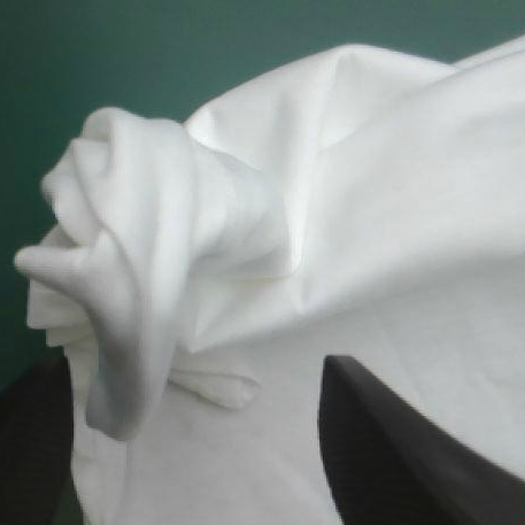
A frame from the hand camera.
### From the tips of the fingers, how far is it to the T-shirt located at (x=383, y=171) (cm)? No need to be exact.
~12 cm.

